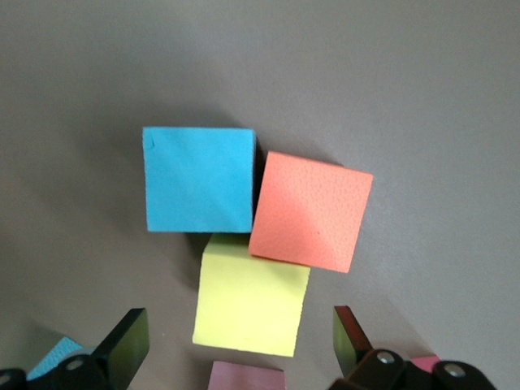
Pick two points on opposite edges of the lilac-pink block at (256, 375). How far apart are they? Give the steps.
Actual span ≈ 6.0 cm
Edges: (210, 375), (283, 375)
Apparent span = 283 - 210 = 73 px
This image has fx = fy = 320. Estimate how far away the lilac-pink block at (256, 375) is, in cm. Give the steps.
Distance from the camera = focal length × actual span / apparent span = 320 × 6.0 / 73 = 26.3 cm
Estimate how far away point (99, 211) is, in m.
0.235
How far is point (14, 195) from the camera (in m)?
0.233
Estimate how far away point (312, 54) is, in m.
0.218
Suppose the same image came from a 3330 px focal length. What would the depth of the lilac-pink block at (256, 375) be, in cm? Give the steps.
Distance from the camera = focal length × actual span / apparent span = 3330 × 6.0 / 73 = 273.7 cm
